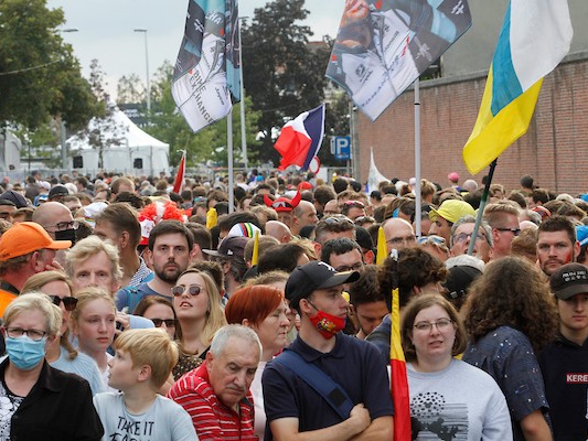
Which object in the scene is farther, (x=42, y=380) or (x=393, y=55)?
(x=393, y=55)

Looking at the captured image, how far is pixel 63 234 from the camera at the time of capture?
32.6 feet

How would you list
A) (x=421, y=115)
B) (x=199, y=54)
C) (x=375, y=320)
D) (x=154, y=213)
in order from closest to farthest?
(x=375, y=320), (x=154, y=213), (x=199, y=54), (x=421, y=115)

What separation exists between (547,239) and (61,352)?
4.48 m

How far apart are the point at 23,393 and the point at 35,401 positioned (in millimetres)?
78

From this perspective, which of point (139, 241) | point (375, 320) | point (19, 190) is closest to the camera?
point (375, 320)

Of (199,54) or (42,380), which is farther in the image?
(199,54)

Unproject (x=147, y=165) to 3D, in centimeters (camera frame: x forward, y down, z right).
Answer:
(6776, -307, -826)

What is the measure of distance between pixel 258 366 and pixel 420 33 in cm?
587

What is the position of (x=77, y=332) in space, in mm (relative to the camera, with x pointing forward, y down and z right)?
(6422, 598, -1154)

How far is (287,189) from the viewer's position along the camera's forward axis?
2550 cm

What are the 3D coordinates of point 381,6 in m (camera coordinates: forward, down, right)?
(11.75, -2.09, 0.85)

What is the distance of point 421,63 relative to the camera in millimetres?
11258

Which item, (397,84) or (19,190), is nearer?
(397,84)

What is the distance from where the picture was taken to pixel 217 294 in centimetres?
761

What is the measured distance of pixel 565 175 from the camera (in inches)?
1248

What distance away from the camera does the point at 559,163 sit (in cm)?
3194

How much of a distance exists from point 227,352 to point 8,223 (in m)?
5.90

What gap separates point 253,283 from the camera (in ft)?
22.8

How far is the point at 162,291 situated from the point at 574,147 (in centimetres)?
2409

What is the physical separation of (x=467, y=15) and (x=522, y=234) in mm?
2417

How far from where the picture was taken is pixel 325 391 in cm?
554

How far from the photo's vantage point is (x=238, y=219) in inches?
445
